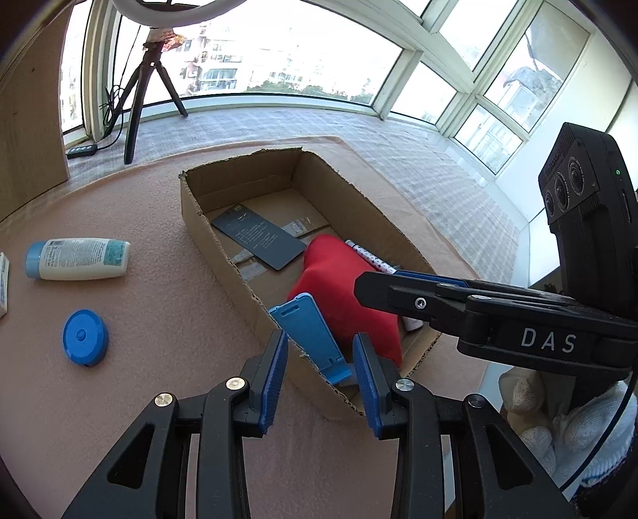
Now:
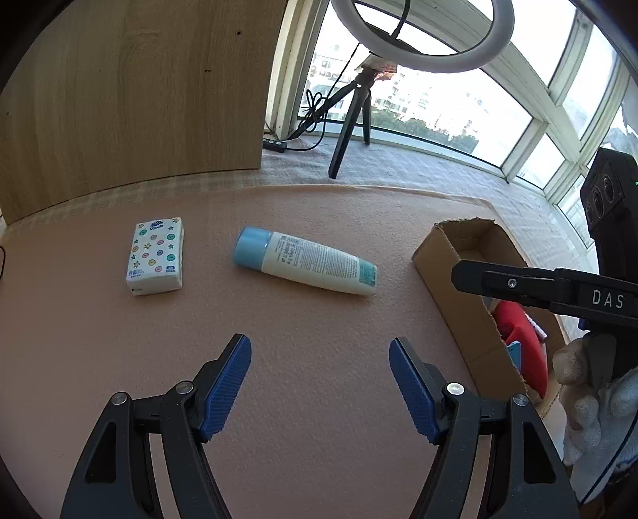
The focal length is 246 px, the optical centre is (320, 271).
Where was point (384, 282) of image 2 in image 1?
[145, 256]
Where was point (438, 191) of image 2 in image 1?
[258, 139]
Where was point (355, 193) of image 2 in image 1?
[143, 171]
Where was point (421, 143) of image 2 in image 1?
[254, 98]
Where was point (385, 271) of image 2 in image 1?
[148, 244]
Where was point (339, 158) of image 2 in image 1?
[130, 142]
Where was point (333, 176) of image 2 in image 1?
[128, 161]
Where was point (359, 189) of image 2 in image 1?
[148, 166]
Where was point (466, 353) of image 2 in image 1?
[247, 319]
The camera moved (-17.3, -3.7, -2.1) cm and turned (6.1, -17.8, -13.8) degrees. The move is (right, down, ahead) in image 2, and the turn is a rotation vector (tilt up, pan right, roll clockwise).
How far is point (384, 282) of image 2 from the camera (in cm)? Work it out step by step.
Same point in image 1: (145, 256)
Lens distortion: too large to triangulate
Depth by eye ≈ 26.9 cm
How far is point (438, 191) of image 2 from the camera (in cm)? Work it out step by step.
Same point in image 1: (258, 139)
Lens distortion: too large to triangulate
Depth by eye ≈ 44.7 cm
